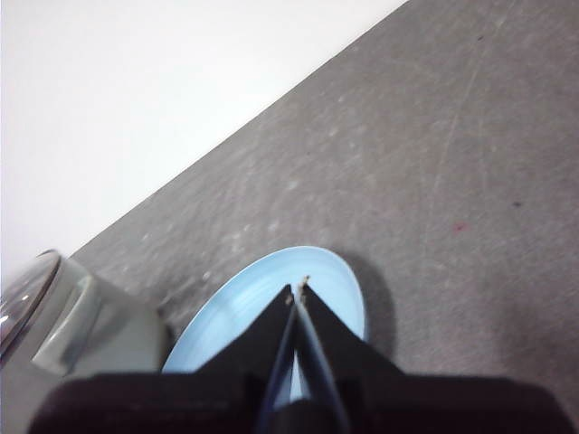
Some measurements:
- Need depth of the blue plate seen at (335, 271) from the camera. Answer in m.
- Estimated at 0.305 m.
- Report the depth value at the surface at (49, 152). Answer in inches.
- I'd say 33.9 in.
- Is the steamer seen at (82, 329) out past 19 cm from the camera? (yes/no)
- yes
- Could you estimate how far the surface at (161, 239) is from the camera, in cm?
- It's roughly 66.4 cm from the lens.
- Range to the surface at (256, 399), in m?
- That's 0.066 m.
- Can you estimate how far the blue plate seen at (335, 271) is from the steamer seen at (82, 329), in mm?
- Roughly 183 mm in a straight line.
